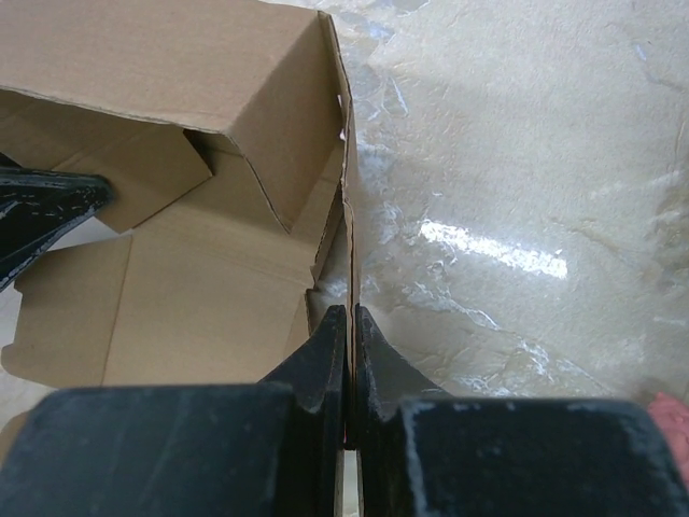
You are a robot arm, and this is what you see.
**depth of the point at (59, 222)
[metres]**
0.180 metres.

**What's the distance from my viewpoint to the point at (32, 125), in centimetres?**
15.5 centimetres.

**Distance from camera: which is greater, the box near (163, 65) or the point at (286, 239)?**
The point at (286, 239).

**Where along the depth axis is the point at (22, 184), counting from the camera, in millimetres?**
161 millimetres.

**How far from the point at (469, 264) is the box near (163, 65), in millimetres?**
152 millimetres.

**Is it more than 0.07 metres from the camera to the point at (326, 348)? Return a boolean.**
True

